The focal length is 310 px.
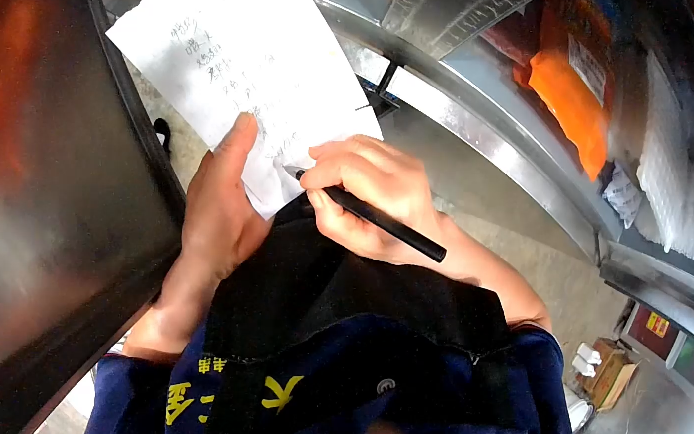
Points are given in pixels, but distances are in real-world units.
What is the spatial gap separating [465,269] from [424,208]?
86mm

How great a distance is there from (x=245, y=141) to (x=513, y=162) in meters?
0.406

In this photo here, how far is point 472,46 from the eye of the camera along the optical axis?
349 millimetres

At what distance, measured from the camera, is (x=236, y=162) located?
19.1cm

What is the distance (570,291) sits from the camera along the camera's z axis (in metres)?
1.765

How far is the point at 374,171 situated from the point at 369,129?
0.062 meters

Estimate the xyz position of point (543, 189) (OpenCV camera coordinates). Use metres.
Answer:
(0.338, -0.050, 0.441)

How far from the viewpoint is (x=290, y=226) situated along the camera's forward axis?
0.237 m

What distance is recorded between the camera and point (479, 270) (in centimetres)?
26.0

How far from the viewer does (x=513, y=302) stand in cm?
26.9

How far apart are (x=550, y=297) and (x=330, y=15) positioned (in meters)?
1.961

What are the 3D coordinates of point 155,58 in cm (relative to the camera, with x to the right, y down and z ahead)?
(-11.2, -10.3, 14.4)

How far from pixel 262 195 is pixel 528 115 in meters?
0.385

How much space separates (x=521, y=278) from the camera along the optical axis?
0.295 m

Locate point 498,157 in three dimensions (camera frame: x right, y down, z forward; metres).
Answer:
(0.233, -0.092, 0.419)

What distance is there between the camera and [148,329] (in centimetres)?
22.0

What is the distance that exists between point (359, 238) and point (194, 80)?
6.01 inches

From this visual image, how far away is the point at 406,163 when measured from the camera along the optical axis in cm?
19.6
